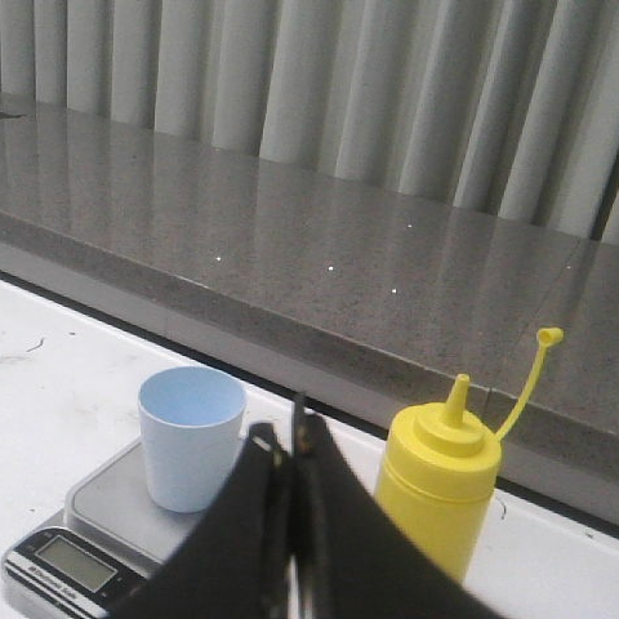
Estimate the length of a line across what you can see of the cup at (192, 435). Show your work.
Real size: about 10.2 cm
Endpoints: (192, 366), (192, 512)
Size in pixels = 512 - 366 = 146 px
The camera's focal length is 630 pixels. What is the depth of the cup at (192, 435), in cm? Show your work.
Depth = focal length * real size / size in pixels = 630 * 10.2 / 146 = 44.0 cm
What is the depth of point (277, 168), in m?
1.274
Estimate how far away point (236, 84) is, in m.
1.349
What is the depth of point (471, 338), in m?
0.644
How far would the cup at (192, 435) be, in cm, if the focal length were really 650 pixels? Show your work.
Depth = focal length * real size / size in pixels = 650 * 10.2 / 146 = 45.4 cm
